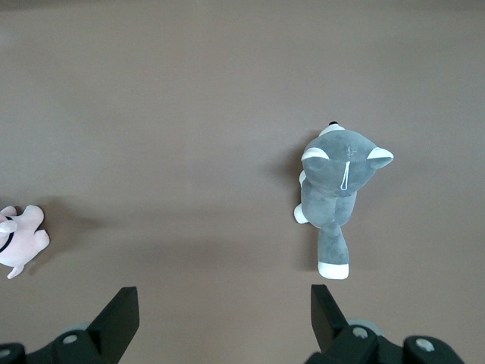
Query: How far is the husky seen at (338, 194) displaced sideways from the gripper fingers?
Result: 170 millimetres right.
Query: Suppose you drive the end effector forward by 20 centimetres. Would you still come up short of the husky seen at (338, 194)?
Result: Yes.
